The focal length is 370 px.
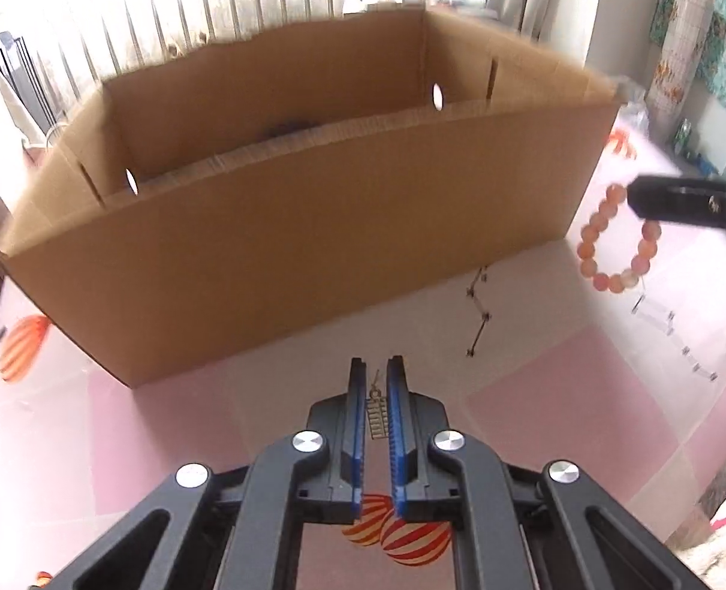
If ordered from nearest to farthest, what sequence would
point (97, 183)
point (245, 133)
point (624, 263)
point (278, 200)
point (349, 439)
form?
point (349, 439) → point (278, 200) → point (97, 183) → point (624, 263) → point (245, 133)

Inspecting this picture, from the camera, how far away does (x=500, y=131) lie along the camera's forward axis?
0.122m

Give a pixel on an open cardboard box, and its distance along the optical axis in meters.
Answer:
[310,213], 0.123 meters

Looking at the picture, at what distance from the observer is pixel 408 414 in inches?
3.59

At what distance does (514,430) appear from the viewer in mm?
149

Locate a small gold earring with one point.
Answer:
[377,415]

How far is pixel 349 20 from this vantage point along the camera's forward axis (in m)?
0.231

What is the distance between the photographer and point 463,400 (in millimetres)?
160

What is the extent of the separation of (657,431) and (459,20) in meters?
0.299

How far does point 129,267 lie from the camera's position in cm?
10.9

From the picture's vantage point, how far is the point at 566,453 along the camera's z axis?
14.0cm

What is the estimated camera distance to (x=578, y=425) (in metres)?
0.147

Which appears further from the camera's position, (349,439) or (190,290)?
(190,290)

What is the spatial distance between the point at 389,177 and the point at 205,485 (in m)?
0.108

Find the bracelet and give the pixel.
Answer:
(612, 243)

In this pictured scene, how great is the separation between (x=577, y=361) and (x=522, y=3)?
5.062 feet

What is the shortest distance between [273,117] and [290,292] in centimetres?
19.3

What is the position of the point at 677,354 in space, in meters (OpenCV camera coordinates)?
(0.190, 0.039, 0.161)

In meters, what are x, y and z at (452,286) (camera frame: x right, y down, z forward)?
(0.049, -0.004, 0.197)

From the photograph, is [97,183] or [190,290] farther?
[97,183]
